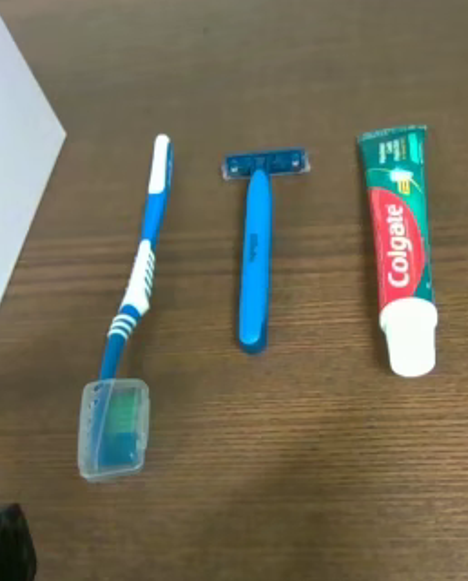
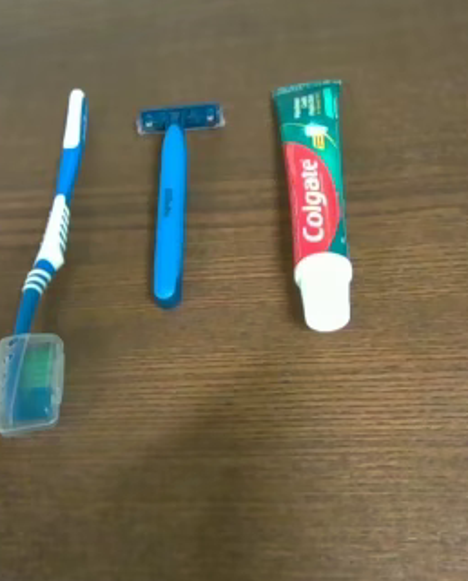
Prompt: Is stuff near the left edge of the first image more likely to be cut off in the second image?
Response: Yes

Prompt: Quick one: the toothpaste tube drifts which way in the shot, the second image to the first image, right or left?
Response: Right

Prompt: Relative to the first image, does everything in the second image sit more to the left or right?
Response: Left

